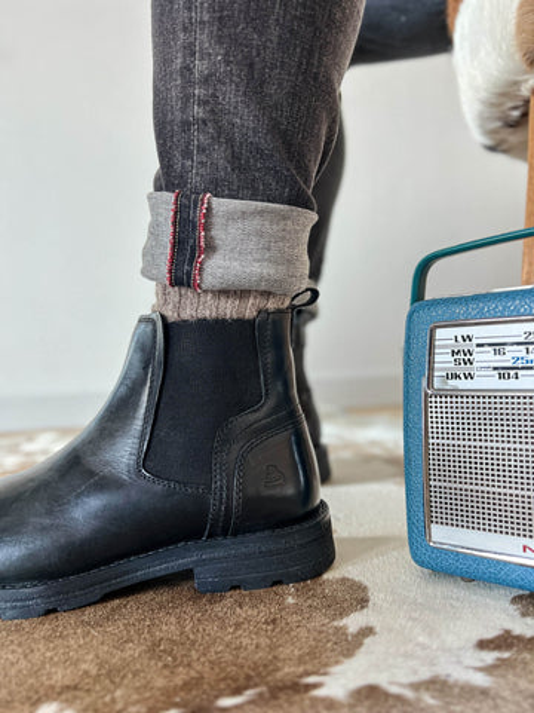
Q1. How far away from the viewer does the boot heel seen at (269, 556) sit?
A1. 36.0 in from the camera.

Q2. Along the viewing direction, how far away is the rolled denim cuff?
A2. The rolled denim cuff sits about 34.8 in away.

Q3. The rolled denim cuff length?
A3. Probably 5.7 in.

